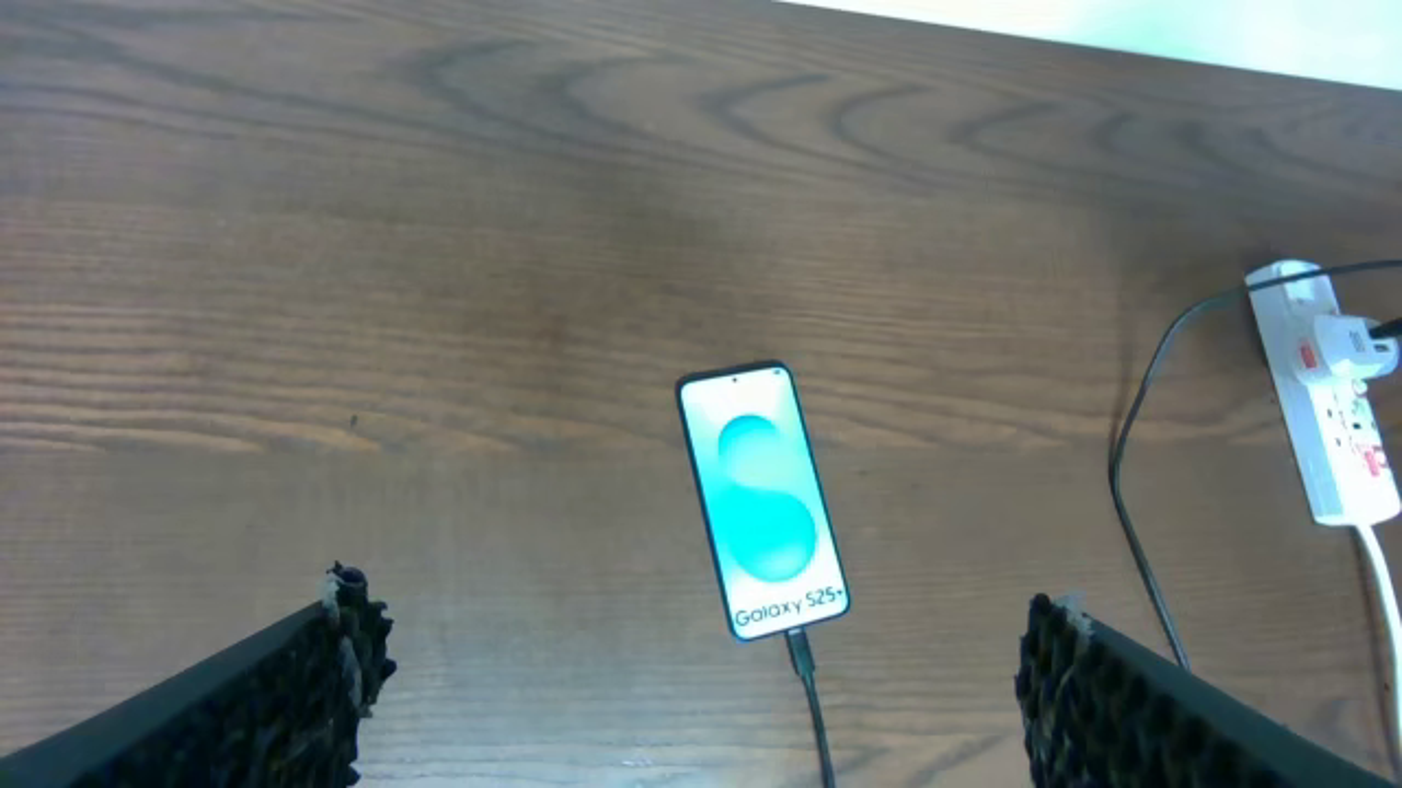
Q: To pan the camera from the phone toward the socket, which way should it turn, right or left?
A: right
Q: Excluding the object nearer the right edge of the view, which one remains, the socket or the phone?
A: the phone
